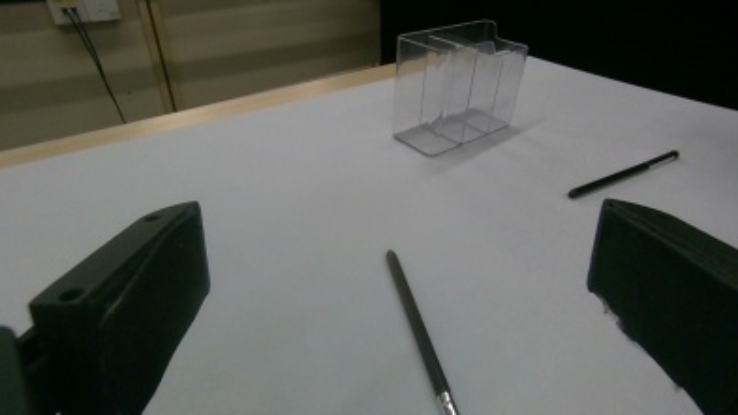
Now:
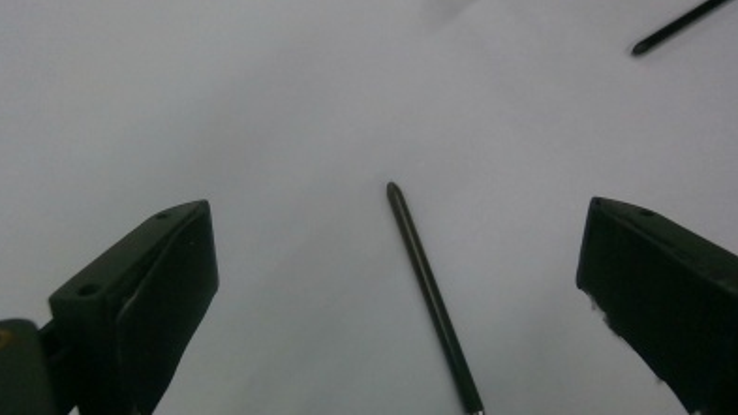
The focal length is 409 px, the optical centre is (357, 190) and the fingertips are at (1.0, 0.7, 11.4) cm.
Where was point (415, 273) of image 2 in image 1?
[403, 306]
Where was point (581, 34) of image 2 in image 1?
[530, 186]
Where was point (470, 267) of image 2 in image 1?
[447, 307]
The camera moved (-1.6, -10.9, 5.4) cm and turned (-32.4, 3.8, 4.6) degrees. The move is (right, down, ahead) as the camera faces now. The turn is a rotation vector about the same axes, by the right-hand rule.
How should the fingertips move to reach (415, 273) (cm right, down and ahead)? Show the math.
In image 1: (403, 306)
Lens distortion: small
With the camera's turn undone = (403, 306) rotated by (32.4, -3.8, -4.6) degrees = (375, 65)
Disparity in y = 65 − 273 = -208 px
Pixels from centre = 65 − 190 = -125 px
Depth = (focal length × move down − pixels from centre × move ahead) ÷ disparity = (409 × (-10.9) − (-125) × 5.4) ÷ (-208) = (-4458.1 − (-675)) ÷ (-208) = -3783.1 ÷ (-208) = 18.2 cm
Right of the camera = (x − centre x) × depth ÷ focal length = (415 − 357) × 18.2 ÷ 409 = 2.6 cm
Down from the camera = (y − centre y) × depth ÷ focal length = (273 − 190) × 18.2 ÷ 409 = 3.7 cm
From the fingertips = (right, down, depth) − fingertips = (2.6, 3.7, 18.2) − (1.0, 0.7, 11.4) = (1.6, 3.0, 6.8) cm
Between the fingers? no
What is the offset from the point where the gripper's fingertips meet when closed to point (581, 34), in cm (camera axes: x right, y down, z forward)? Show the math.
In image 1: (530, 186)
Lens distortion: small
With the camera's turn undone = (530, 186) rotated by (32.4, -3.8, -4.6) degrees = (518, -88)
Disparity in y = -88 − 34 = -122 px
Pixels from centre = -88 − 190 = -278 px
Depth = (focal length × move down − pixels from centre × move ahead) ÷ disparity = (409 × (-10.9) − (-278) × 5.4) ÷ (-122) = (-4458.1 − (-1501.2)) ÷ (-122) = -2956.9 ÷ (-122) = 24.2 cm
Right of the camera ≈ 13.3 cm
Down from the camera ≈ -9.4 cm
From the fingertips = (right, down, depth) − fingertips = (13.3, -9.4, 24.2) − (1.0, 0.7, 11.4) = (12.3, -10.1, 12.8) cm
Between the fingers? no
